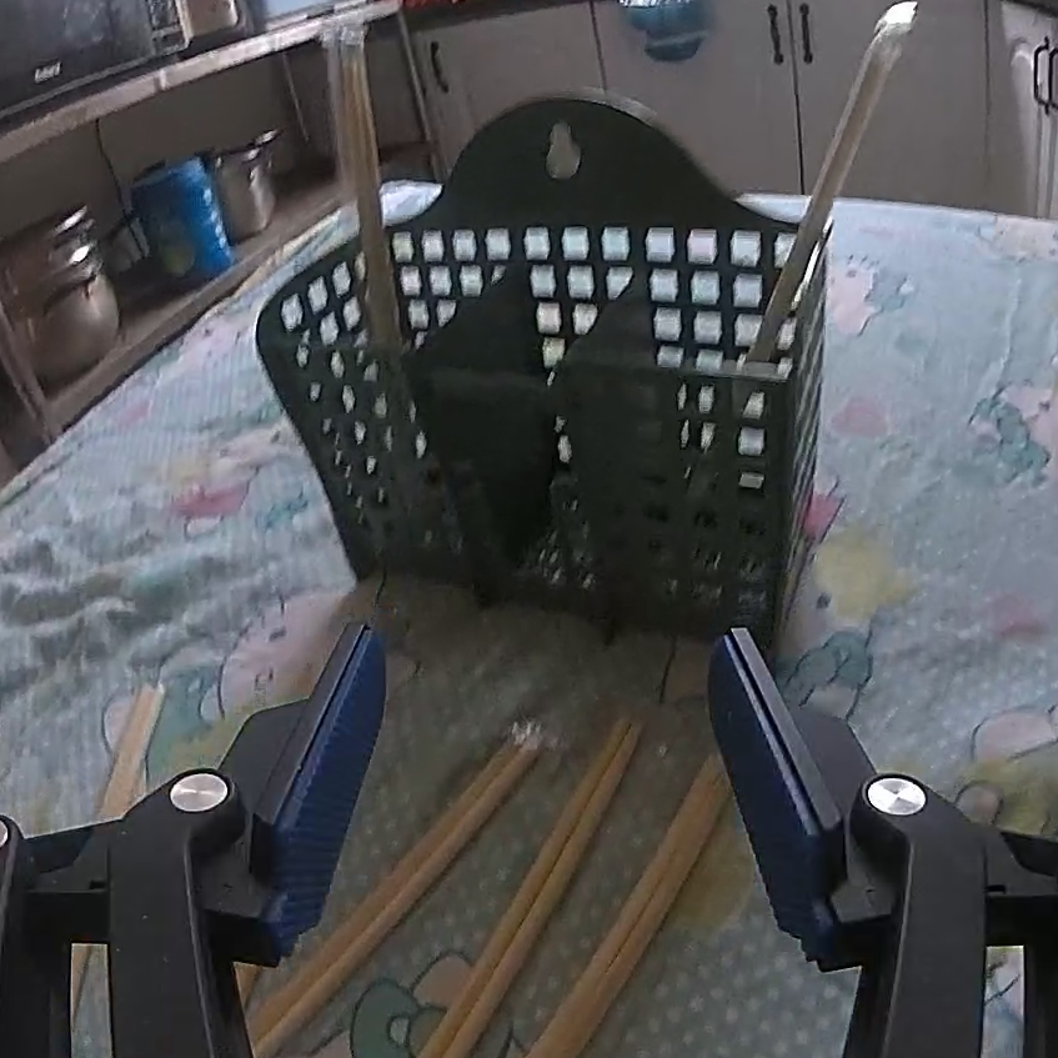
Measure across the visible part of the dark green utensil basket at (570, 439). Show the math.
Physical size ~ 17.6 cm
Edges: (510, 599), (575, 97)
Size in pixels = sqrt((575 - 510)**2 + (599 - 97)**2) = 506 px
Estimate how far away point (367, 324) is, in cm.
28.8
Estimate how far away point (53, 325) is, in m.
0.848
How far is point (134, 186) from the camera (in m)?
1.028
